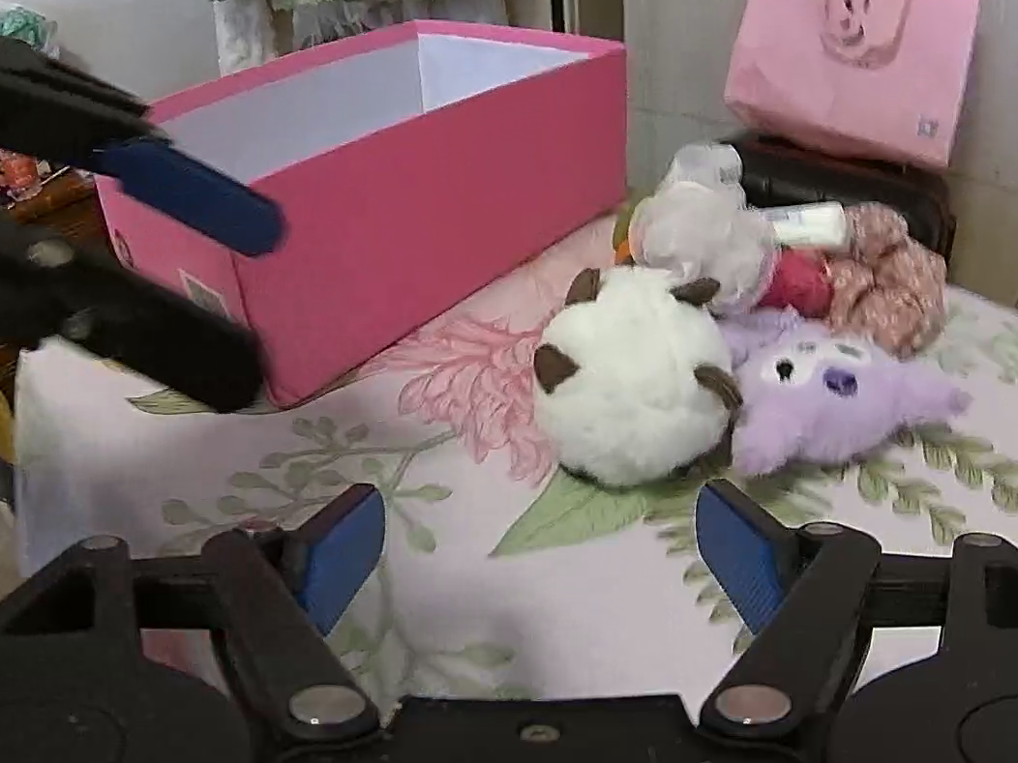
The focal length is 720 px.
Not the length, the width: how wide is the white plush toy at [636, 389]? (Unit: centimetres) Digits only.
7.0

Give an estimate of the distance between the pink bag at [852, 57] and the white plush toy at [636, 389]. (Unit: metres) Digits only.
0.770

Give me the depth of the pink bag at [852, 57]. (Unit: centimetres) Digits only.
81.0

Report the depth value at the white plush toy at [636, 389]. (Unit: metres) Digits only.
0.245

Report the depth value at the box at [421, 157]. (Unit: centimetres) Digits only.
33.1

